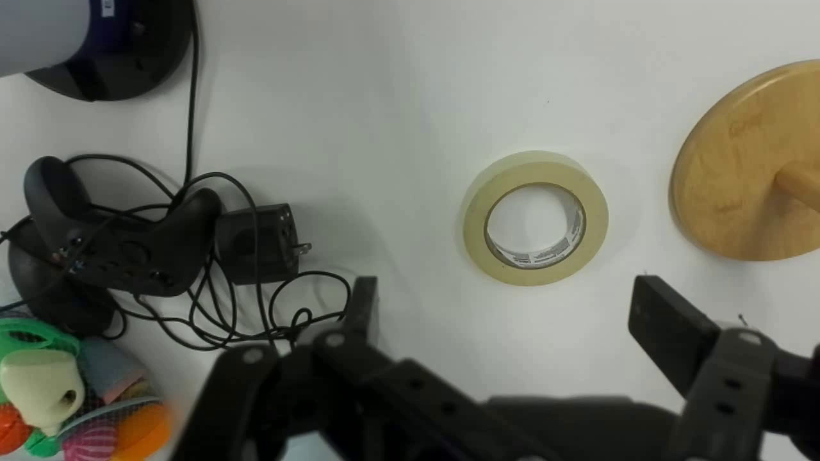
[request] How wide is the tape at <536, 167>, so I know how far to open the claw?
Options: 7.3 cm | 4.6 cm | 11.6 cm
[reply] 11.6 cm
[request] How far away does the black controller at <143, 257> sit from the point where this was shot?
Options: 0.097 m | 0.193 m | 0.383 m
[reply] 0.383 m
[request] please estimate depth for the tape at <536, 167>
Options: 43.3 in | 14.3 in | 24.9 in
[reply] 14.3 in
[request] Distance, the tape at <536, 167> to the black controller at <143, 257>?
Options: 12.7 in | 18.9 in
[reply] 12.7 in
